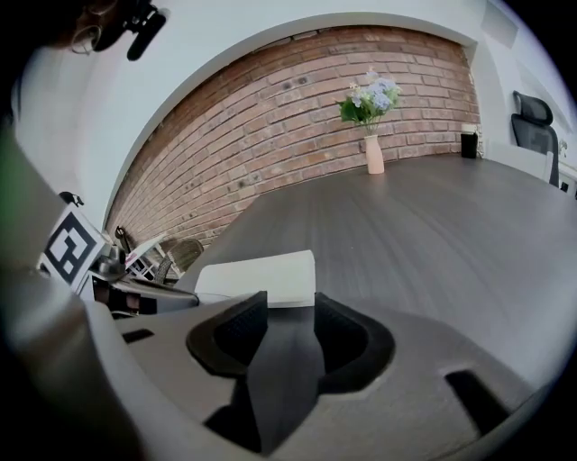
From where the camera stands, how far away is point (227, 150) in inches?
24.01

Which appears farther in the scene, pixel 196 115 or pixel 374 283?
pixel 196 115

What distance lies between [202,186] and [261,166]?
415 mm

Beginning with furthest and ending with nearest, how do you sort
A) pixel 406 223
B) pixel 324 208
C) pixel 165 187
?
1. pixel 165 187
2. pixel 324 208
3. pixel 406 223

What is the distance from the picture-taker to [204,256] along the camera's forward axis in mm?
290

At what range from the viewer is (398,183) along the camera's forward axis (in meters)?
0.29

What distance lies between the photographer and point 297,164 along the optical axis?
0.60 m

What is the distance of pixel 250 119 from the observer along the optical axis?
52.1cm

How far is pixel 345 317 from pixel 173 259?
3.388ft

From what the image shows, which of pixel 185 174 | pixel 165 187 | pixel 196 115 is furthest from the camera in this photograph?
pixel 165 187

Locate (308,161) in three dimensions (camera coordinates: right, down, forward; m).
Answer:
(0.086, -0.295, 0.584)

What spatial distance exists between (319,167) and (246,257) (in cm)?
53.0

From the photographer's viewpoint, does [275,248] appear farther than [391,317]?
Yes

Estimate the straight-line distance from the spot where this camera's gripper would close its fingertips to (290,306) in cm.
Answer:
2.9

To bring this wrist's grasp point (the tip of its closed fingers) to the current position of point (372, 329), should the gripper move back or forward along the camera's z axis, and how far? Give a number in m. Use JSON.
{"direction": "back", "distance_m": 0.056}

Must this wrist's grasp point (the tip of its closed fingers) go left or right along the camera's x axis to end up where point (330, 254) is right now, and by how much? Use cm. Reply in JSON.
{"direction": "right", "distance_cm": 6.0}

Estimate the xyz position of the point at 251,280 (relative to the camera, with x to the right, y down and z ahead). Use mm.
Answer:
(-42, 60, 138)

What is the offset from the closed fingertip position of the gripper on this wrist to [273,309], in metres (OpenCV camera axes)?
(-0.010, 0.035, 0.023)

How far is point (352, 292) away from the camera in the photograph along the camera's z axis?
0.387ft

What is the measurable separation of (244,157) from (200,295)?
0.65 metres

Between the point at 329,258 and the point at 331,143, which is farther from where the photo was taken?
the point at 331,143

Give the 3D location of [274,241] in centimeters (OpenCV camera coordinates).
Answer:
(-2.8, 2.9, 24.6)

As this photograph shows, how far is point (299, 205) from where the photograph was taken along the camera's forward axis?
14.41 inches

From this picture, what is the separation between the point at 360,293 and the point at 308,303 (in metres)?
0.05

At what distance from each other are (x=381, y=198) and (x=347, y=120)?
1.113ft

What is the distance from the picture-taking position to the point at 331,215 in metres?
0.26

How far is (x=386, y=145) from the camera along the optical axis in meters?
0.48
